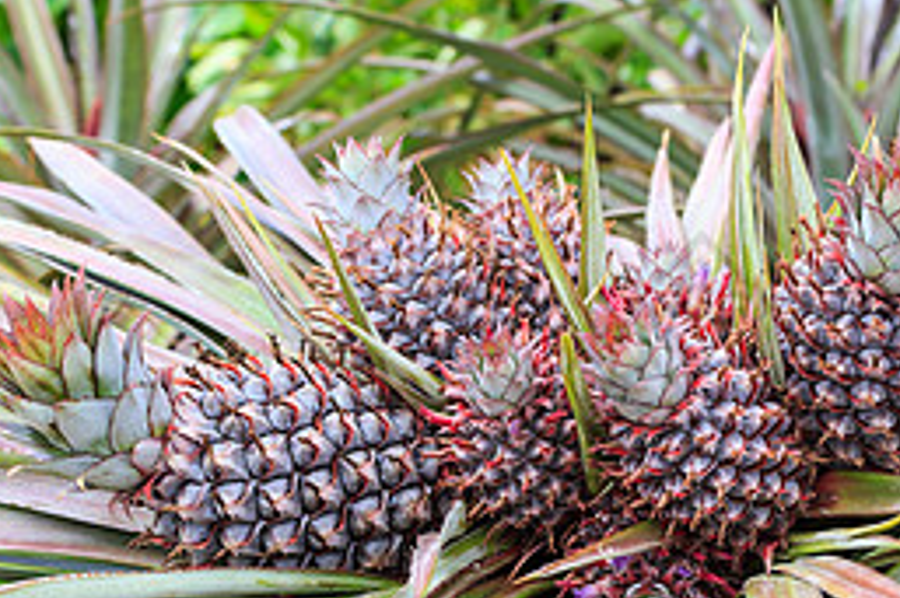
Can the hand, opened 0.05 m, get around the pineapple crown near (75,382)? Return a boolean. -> False
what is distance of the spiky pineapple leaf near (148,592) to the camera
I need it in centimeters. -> 62.0 cm.
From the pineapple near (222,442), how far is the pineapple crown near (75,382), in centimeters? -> 6.4 cm.
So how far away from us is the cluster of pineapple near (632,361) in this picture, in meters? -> 0.600 m.
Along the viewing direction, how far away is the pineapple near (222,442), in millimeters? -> 635 mm.
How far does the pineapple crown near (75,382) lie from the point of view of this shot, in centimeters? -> 62.3 cm.
